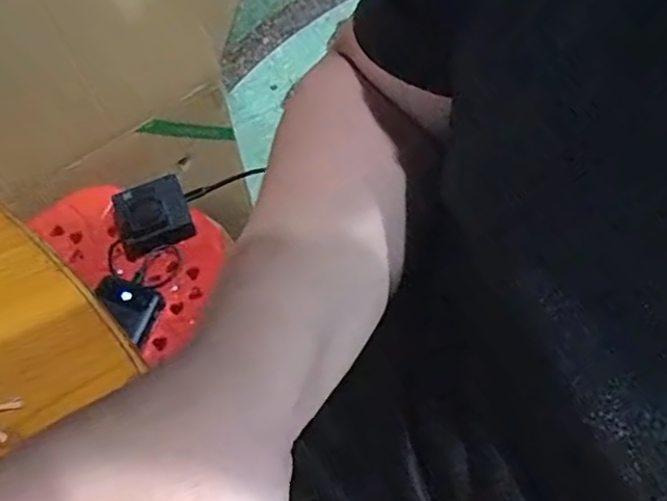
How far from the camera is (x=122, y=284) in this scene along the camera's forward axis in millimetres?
651

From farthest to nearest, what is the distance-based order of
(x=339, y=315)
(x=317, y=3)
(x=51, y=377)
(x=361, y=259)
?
(x=317, y=3), (x=51, y=377), (x=361, y=259), (x=339, y=315)

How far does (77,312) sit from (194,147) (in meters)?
0.56

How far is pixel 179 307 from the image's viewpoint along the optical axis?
66.0cm

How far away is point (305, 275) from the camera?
0.24m

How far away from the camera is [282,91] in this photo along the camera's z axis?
1.41 m

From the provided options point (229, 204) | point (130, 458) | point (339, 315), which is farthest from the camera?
point (229, 204)

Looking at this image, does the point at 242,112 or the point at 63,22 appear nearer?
the point at 63,22

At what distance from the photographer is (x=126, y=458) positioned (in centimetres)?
16.3

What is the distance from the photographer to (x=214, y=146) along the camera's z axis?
92.3cm

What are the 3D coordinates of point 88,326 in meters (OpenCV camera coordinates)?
(-0.145, 0.045, 0.359)

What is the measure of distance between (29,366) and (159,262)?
343 millimetres

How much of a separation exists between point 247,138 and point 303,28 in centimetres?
35.4

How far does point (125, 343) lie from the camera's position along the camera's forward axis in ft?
1.16

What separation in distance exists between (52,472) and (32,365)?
0.21m

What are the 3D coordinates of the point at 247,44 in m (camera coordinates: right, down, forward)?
(-0.200, -0.481, 1.417)

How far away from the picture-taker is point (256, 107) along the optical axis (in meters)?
1.37

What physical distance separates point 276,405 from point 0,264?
26.0 centimetres

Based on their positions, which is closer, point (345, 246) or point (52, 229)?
point (345, 246)

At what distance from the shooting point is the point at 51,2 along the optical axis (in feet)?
2.21

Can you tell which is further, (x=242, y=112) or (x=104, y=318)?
(x=242, y=112)

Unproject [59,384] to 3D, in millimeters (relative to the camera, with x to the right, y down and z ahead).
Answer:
(-155, 76, 344)

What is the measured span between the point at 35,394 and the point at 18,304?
5.8 centimetres
